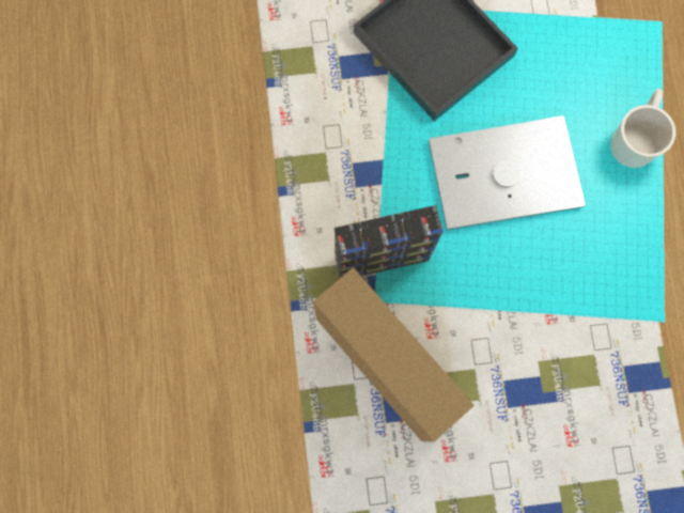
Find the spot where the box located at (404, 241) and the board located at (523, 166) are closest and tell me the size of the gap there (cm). 3.6
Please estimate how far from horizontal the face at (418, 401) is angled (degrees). 0
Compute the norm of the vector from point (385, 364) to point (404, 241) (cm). 15.1
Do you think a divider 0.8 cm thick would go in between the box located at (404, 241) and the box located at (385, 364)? Yes.
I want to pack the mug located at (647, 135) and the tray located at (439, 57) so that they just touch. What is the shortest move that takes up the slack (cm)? 18.2
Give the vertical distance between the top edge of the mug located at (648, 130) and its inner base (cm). 5.7
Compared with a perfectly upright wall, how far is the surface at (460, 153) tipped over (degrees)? 90
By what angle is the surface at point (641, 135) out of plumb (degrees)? 89
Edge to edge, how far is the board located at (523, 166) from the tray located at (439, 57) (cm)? 2.8
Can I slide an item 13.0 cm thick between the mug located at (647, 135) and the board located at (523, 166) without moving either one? No.
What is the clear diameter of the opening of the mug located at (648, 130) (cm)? 6.8
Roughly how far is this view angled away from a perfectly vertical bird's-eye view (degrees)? 12
